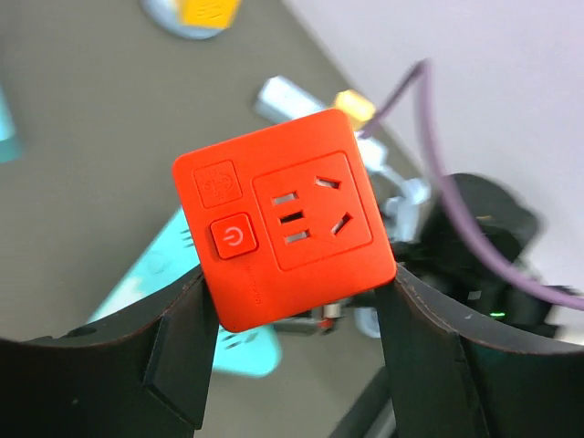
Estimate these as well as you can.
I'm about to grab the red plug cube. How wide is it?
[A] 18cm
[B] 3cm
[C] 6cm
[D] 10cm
C
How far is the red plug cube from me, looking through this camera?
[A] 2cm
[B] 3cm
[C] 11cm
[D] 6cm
C
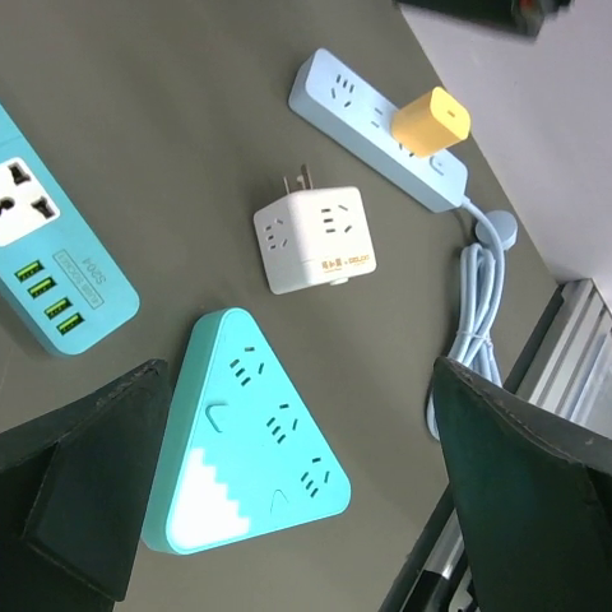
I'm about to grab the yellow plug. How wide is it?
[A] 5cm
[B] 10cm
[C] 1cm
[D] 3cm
A
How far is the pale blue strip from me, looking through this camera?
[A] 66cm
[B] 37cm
B
